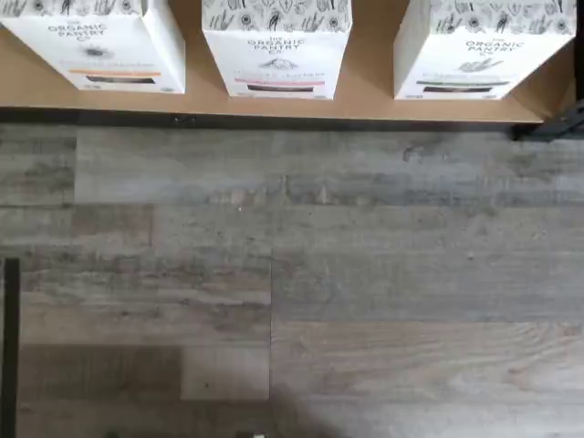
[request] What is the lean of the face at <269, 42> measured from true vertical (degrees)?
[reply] 1 degree
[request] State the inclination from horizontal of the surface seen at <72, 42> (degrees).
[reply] 90 degrees
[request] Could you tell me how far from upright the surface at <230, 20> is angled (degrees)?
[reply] 80 degrees
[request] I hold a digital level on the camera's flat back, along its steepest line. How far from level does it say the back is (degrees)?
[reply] 7 degrees
